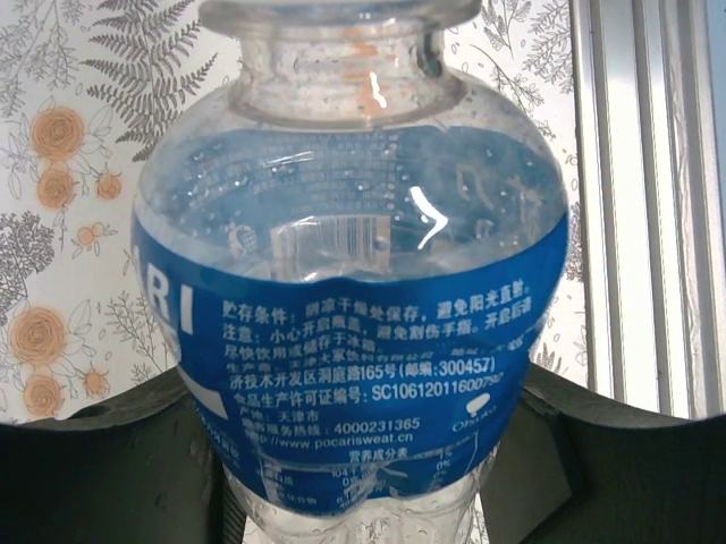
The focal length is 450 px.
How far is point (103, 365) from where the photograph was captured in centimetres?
30.7

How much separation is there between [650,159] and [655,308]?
4.04 inches

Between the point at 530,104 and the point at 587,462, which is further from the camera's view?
the point at 530,104

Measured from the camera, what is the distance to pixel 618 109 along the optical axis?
306mm

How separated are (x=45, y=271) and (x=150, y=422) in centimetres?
31.7

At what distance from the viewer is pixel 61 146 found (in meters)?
0.32

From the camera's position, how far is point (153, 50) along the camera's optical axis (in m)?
0.32

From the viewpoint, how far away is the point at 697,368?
0.952 feet

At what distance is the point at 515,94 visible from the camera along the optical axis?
12.17 inches

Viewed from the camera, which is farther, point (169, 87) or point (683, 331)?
point (169, 87)

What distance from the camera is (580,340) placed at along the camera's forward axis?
0.967ft

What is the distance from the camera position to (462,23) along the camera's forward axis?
1.032 feet

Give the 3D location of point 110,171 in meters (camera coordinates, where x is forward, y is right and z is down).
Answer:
(0.318, -0.179, -0.073)

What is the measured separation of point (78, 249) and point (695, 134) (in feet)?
1.44

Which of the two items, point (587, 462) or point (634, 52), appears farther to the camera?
point (634, 52)

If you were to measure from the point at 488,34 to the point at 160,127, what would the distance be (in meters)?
0.24

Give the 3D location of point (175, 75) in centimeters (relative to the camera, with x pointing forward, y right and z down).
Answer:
(32.1, -13.4, -14.4)

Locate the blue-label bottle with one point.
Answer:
(352, 282)
